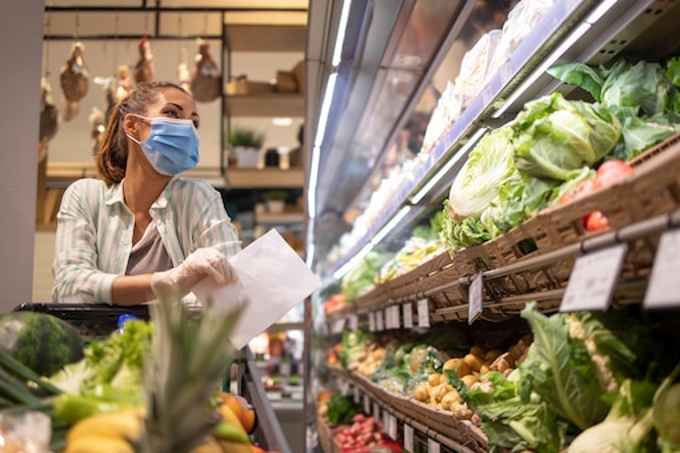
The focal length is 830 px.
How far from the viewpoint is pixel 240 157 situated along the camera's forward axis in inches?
337

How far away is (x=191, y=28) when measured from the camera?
29.4 feet

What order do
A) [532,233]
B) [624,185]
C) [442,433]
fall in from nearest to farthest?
[624,185] < [532,233] < [442,433]

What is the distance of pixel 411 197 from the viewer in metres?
3.61

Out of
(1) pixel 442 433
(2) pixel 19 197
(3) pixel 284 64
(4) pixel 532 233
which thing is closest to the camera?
(4) pixel 532 233

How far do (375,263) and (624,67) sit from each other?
3.77m

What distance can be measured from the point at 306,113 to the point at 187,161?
3.21 meters

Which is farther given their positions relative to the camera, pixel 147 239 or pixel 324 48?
pixel 324 48

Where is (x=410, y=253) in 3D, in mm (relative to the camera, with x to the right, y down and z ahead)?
(341, 133, 4033)

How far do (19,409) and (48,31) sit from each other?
25.8ft

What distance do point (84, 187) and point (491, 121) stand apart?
53.8 inches

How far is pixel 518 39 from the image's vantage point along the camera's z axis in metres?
2.41

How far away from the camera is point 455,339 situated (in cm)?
370

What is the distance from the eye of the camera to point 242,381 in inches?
79.8

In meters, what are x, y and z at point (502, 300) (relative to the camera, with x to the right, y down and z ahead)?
(0.42, 0.19, 2.15)

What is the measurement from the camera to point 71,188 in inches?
108

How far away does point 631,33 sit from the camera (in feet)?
6.35

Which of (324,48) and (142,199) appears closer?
(142,199)

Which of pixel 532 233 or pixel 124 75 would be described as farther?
pixel 124 75

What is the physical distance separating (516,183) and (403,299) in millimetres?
1501

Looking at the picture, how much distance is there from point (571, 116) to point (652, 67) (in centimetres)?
28

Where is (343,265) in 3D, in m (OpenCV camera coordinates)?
(0.02, 0.27, 5.78)

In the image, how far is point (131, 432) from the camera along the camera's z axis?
1162mm
